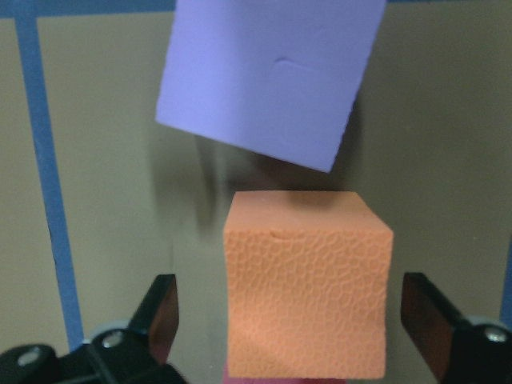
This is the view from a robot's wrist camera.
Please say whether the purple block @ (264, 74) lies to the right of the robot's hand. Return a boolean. false
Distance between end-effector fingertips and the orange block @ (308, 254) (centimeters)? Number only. 3.3
